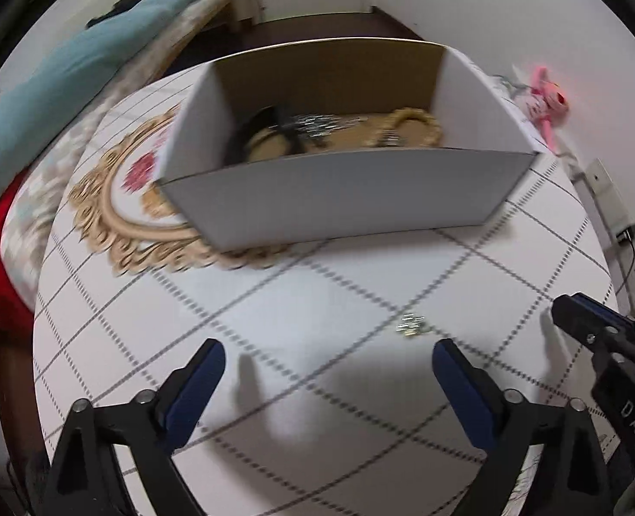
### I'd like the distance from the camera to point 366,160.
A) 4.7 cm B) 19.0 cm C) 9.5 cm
C)

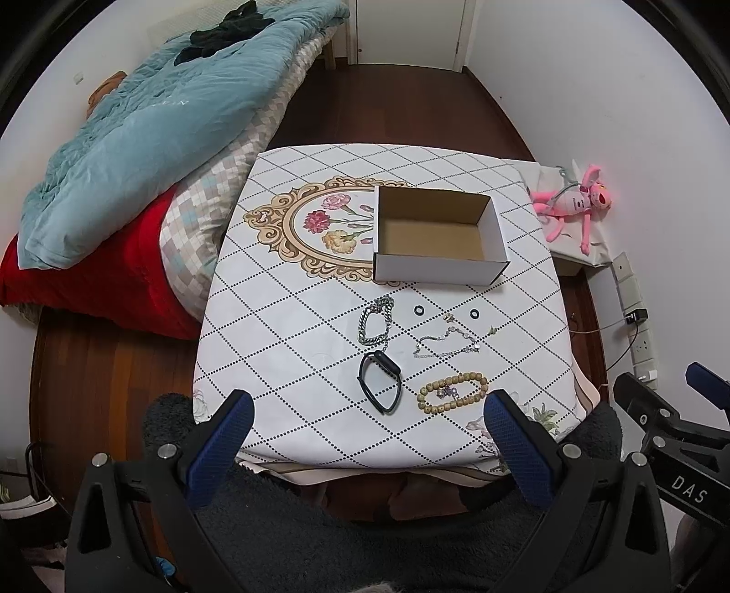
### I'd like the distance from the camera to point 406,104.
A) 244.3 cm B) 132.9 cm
B)

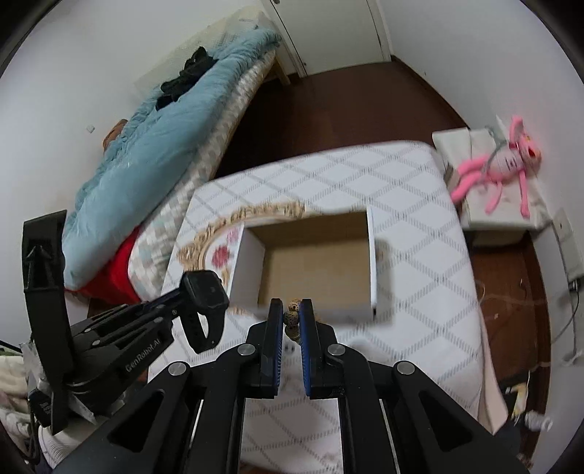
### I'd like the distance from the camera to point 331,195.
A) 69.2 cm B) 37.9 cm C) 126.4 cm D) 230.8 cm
B)

